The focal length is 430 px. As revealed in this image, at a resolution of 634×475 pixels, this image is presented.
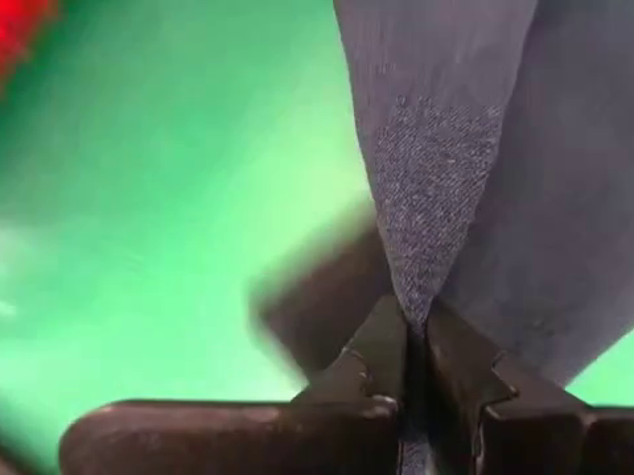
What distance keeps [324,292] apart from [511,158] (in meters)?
0.11

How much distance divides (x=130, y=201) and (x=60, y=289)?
0.07 meters

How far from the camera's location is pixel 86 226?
0.27 meters

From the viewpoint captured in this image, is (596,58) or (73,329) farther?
(73,329)

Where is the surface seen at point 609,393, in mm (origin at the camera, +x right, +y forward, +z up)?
(132, 178, -71)

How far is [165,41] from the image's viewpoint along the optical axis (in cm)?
27.6

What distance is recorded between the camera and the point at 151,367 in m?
0.24

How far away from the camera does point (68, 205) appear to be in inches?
10.93

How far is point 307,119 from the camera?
240 mm

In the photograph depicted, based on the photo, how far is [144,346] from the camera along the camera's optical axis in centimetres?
24.8

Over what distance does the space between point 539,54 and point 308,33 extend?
134 mm

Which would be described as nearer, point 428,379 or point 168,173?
point 428,379

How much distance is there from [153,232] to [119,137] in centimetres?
6.7

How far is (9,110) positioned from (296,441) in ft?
1.15

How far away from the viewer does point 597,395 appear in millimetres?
180

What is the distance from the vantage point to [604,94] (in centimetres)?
15.7

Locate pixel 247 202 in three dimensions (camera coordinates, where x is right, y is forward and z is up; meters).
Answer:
(-0.038, 0.243, 0.019)

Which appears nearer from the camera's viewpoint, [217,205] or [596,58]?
[596,58]

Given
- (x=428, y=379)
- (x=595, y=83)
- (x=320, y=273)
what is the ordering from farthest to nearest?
(x=320, y=273) → (x=595, y=83) → (x=428, y=379)

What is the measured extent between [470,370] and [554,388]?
0.040 feet

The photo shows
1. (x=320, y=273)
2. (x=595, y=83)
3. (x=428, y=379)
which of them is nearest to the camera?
(x=428, y=379)

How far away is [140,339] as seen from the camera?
0.818ft

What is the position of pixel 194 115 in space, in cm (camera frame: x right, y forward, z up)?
(-7.2, 26.1, 7.2)
